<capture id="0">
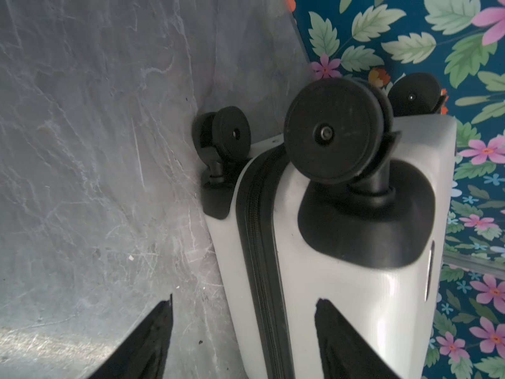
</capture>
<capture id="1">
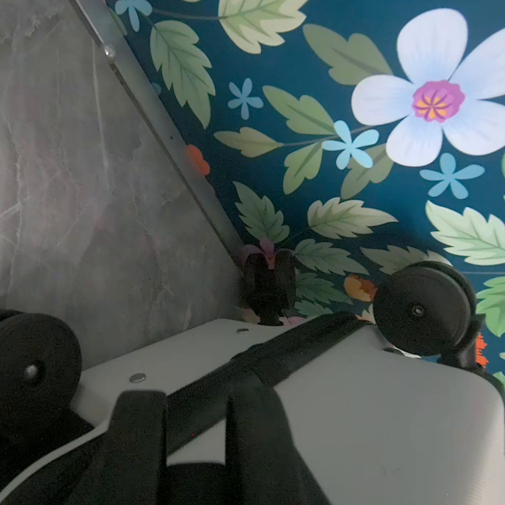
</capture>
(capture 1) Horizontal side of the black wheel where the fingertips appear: right
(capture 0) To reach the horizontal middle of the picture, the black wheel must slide left.
